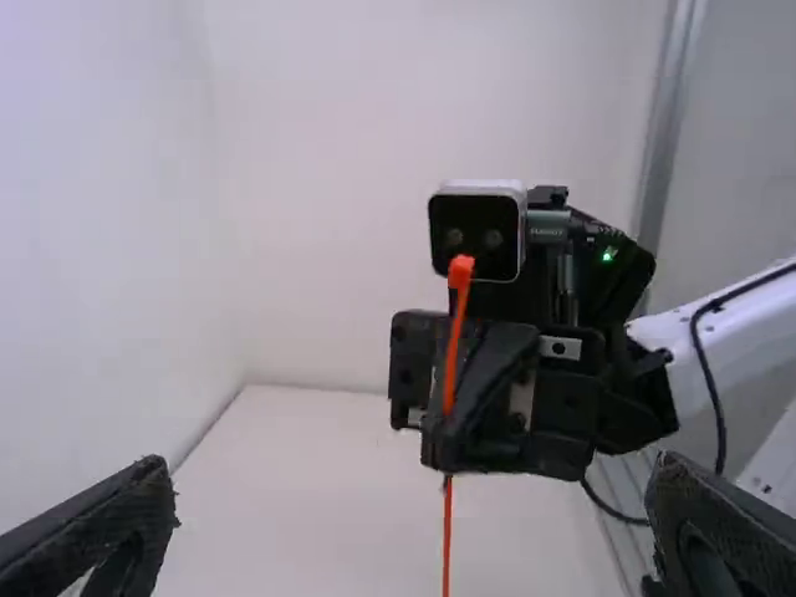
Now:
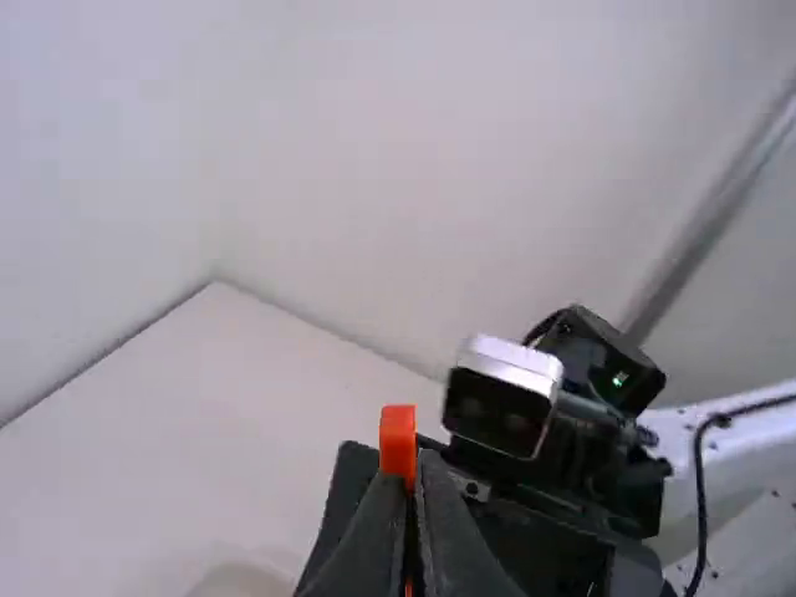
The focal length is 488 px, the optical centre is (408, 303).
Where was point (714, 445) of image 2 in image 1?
moved
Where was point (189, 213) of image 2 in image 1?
[190, 337]
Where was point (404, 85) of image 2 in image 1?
[328, 152]
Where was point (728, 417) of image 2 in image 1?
moved
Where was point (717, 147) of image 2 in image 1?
[630, 79]
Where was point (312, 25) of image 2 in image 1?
[233, 138]
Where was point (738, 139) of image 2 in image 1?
[646, 63]
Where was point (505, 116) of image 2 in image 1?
[426, 138]
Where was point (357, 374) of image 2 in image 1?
hidden
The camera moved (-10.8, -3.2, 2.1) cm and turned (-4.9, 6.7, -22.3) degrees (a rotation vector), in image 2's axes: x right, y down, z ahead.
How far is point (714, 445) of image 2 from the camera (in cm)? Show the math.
In image 1: it moved, so can't triangulate
Depth by eye ≈ 32.0 cm
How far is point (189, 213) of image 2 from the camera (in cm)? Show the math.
In image 1: (190, 337)
Lens distortion: small
With the camera's turn undone = (190, 337) rotated by (4.9, -6.7, 22.3) degrees = (129, 195)
Disparity in x = 129 − 189 = -60 px
Pixels from centre = 129 − 408 = -279 px
Depth = (focal length × move right − pixels from centre × move ahead) ÷ disparity = (488 × (-10.8) − (-279) × 2.1) ÷ (-60) = (-5270.4 − (-585.9)) ÷ (-60) = -4684.5 ÷ (-60) = 78.1 cm
